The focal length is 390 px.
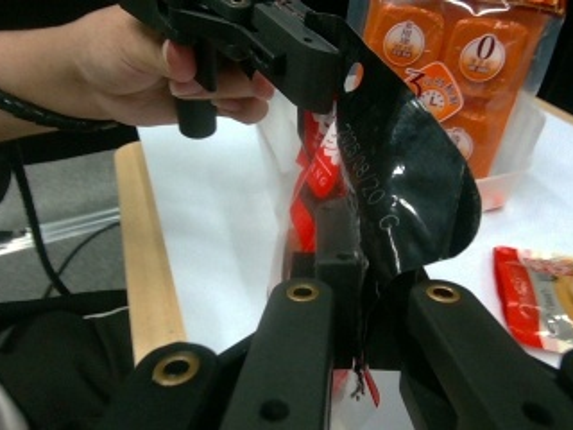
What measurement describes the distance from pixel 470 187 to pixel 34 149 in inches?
62.80

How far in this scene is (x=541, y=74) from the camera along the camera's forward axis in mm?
319

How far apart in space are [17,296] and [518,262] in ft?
4.328

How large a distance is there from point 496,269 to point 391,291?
0.258 metres

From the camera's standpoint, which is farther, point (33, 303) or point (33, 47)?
point (33, 303)

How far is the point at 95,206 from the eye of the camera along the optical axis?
56.94 inches

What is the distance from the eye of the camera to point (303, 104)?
13.4cm

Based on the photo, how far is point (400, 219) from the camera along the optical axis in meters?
0.084

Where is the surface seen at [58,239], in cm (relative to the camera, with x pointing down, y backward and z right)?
(8.1, -134.1, -75.8)

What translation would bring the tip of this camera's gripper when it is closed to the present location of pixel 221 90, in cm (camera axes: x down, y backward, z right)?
(-7.1, -9.2, -4.9)

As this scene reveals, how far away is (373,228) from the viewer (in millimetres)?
85

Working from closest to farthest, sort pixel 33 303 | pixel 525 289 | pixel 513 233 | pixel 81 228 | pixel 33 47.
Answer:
pixel 33 47, pixel 525 289, pixel 513 233, pixel 33 303, pixel 81 228

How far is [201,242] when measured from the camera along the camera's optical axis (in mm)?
354

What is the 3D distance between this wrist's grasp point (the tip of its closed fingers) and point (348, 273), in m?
0.035

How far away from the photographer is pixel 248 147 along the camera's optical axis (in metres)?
0.464

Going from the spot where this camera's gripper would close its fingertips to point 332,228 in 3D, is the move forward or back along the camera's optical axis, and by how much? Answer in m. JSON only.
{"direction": "back", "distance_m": 0.024}

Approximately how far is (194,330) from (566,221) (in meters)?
0.340

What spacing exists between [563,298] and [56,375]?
385 mm

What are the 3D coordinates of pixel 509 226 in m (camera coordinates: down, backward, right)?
(0.011, -0.343, 0.204)

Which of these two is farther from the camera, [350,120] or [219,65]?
[219,65]

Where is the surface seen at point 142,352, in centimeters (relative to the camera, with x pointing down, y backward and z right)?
(9.8, -28.5, -10.3)

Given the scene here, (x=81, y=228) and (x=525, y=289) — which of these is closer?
(x=525, y=289)

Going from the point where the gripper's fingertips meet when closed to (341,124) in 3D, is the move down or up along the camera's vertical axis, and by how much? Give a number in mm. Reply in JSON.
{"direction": "up", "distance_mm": 30}

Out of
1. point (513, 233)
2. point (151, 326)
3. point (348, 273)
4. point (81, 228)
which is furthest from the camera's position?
point (81, 228)

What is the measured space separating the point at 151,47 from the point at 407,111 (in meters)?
0.144

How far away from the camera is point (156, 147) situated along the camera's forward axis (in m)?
0.475

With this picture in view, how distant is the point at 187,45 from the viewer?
0.162 meters
